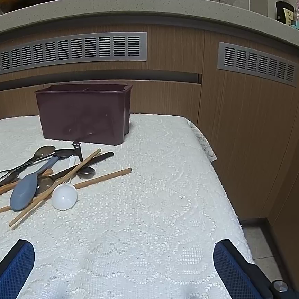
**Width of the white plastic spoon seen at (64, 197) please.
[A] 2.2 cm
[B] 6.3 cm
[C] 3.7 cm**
C

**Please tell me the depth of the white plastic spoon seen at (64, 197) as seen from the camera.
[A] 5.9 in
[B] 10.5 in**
B

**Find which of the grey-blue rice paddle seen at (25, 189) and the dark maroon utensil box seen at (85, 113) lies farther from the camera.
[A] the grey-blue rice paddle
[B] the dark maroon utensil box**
B

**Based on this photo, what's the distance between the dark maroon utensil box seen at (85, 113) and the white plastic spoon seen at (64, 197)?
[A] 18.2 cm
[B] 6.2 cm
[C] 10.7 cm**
A

